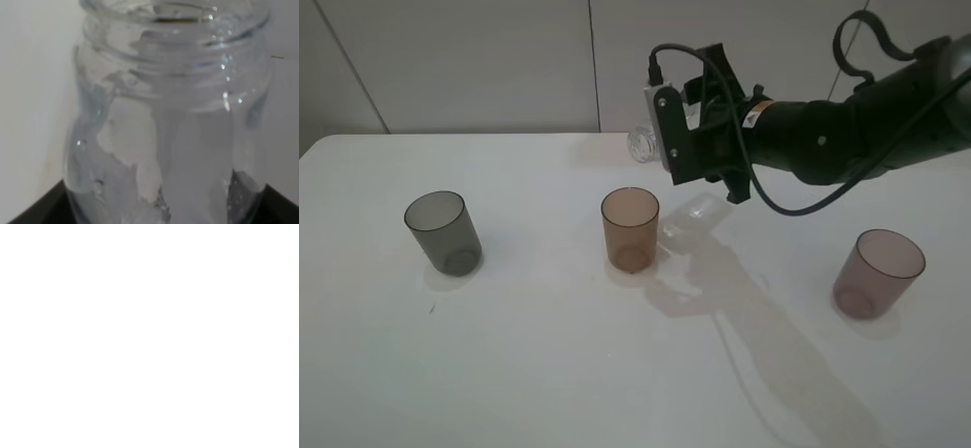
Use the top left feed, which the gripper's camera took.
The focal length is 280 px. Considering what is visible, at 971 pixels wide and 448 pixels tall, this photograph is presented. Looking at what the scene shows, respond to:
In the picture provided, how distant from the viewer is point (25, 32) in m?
0.242

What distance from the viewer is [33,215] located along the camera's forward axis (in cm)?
9.0

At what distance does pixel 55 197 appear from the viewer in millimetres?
101

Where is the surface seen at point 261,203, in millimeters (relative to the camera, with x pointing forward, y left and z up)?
(90, -35, -28)

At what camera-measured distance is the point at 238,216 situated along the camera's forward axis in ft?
0.356

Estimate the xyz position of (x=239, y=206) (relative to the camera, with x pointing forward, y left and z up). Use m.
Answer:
(0.107, -0.033, -0.035)

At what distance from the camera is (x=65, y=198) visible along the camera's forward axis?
10.9 cm

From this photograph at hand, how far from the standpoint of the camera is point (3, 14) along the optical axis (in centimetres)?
23.3

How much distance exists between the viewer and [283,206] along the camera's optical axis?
0.279ft

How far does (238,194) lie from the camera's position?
0.352 feet

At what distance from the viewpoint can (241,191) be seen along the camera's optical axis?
0.341ft
